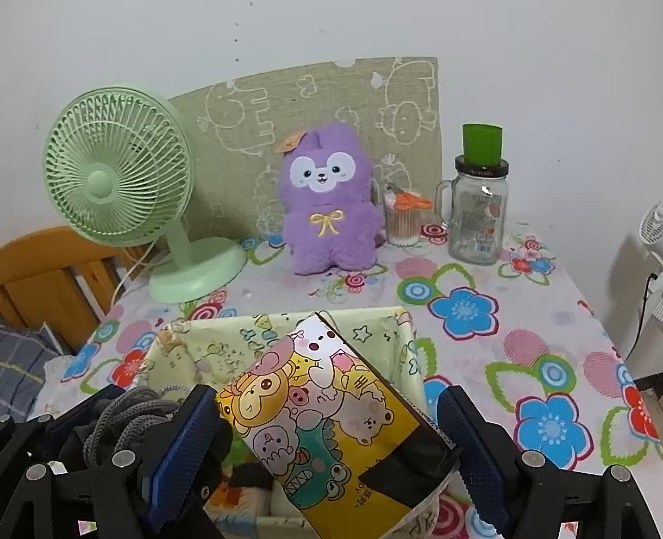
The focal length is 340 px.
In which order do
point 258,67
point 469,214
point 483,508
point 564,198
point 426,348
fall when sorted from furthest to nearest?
point 564,198, point 258,67, point 469,214, point 426,348, point 483,508

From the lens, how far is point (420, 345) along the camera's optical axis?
0.331 meters

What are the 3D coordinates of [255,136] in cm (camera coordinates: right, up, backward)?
(-12.4, 22.2, -51.6)

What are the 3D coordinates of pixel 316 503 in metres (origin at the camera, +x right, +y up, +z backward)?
(-0.004, -0.065, -0.077)

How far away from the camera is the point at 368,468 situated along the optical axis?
82 millimetres

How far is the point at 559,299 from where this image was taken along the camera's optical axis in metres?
0.356

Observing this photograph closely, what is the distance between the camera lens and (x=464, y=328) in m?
0.342

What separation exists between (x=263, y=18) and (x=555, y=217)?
62.0 centimetres

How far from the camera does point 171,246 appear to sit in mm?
486

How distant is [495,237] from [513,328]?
13.5cm

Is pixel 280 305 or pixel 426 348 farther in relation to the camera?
pixel 280 305

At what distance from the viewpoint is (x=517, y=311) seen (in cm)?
35.2

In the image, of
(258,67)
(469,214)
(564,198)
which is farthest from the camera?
(564,198)

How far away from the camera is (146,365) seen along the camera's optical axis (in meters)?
0.217

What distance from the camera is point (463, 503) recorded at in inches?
7.35

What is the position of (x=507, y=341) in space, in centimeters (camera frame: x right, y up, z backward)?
(18.8, -7.3, -31.5)

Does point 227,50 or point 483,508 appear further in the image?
point 227,50

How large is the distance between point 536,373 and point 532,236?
0.988 ft

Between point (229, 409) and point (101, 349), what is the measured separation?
423mm

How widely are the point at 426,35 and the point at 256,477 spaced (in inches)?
22.82

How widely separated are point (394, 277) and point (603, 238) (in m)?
0.522

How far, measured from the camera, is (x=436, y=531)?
0.568ft

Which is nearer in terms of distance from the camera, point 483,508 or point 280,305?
point 483,508
